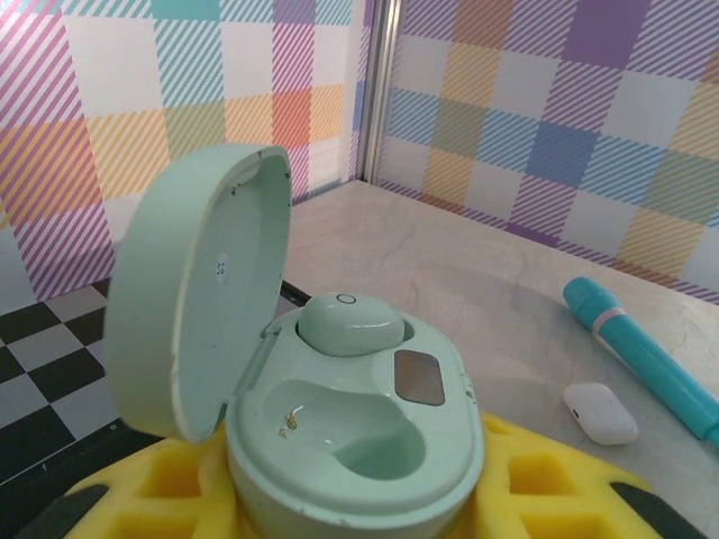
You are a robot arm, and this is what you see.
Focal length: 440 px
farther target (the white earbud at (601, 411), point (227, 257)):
The white earbud at (601, 411).
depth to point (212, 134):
0.562 m.
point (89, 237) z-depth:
0.475 m.
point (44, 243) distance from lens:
0.438 m.
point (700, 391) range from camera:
0.387 m.
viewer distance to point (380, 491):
0.053 m.
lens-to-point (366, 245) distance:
0.617 m.
